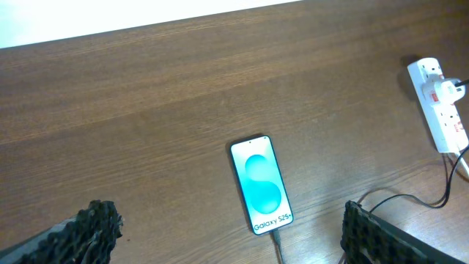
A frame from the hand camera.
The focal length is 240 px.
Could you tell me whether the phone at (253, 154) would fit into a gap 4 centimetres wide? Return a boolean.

False

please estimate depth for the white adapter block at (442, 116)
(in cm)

50 centimetres.

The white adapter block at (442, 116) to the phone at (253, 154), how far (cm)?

42 centimetres.

